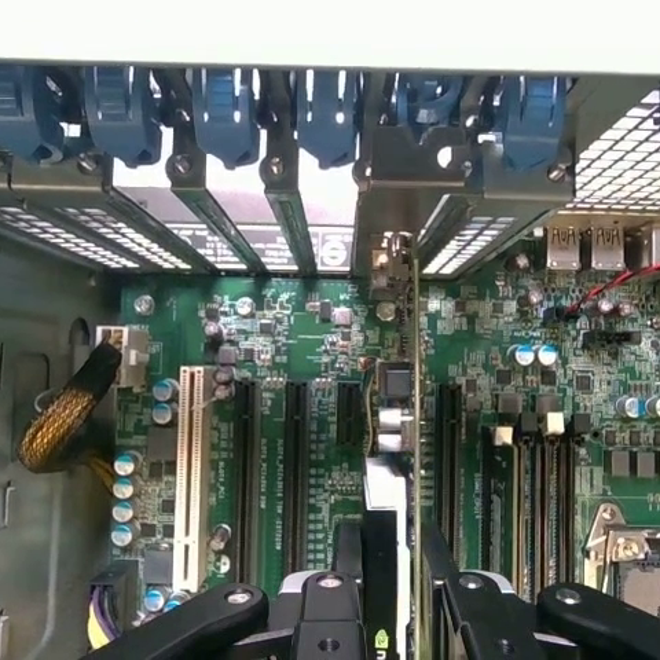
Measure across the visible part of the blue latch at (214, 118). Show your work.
Actual size ≈ 1.1 cm
Edge pixels: (194, 120), (251, 115)
Size in pixels = √((251 - 194)² + (120 - 115)²) = 57 px
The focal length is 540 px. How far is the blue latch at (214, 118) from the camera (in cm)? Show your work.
Distance from the camera = focal length · actual size / size in pixels = 540 · 1.1 / 57 = 10.4 cm
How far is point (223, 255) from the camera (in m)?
0.194
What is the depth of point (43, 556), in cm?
18.4
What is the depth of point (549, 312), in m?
0.226
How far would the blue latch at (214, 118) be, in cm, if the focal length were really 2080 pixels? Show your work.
Distance from the camera = focal length · actual size / size in pixels = 2080 · 1.1 / 57 = 40.1 cm
